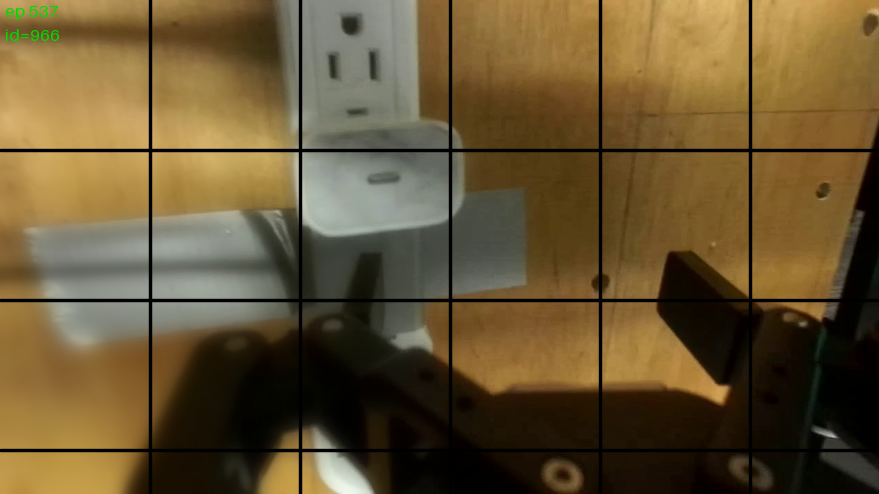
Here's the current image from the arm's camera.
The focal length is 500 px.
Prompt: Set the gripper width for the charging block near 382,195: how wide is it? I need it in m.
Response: Somewhere near 0.029 m.

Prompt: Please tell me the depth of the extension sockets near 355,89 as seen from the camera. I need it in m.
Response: The camera is 0.164 m from the extension sockets near 355,89.

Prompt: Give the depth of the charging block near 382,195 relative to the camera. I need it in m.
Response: Estimated at 0.138 m.

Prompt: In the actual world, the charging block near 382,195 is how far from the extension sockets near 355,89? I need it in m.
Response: About 0.047 m apart.

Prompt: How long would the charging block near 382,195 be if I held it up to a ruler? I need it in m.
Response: Maybe 0.046 m.

